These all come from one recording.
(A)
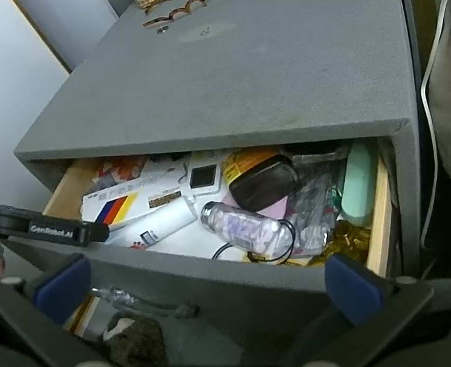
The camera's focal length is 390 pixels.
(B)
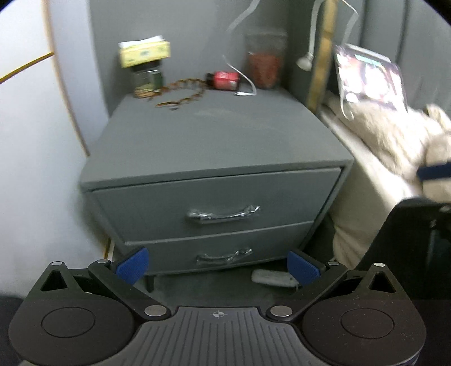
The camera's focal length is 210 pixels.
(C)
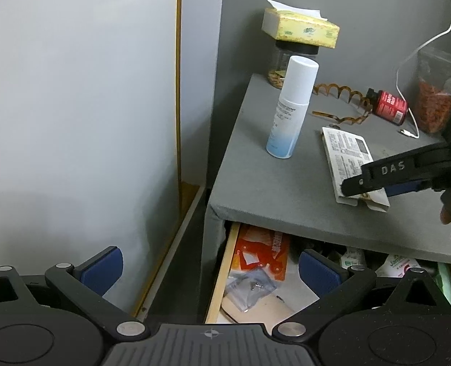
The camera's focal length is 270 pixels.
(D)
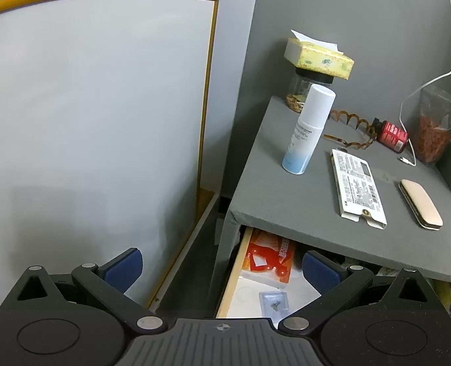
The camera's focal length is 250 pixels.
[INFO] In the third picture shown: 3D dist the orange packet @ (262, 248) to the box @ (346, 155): 0.18 m
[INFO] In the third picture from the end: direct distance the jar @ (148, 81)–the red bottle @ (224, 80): 0.28 m
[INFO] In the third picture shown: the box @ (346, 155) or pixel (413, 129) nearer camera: the box @ (346, 155)
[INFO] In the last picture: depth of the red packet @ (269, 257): 0.36 m
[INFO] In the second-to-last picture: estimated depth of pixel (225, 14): 0.52 m
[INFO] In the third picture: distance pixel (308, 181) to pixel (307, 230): 0.07 m
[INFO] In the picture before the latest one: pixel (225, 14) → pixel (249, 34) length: 0.07 m
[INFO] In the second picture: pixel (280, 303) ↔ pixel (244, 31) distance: 0.77 m
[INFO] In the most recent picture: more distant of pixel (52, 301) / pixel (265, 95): pixel (265, 95)
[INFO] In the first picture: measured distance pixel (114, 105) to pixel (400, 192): 0.31 m
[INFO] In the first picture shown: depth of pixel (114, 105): 0.42 m
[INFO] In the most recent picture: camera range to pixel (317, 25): 0.47 m
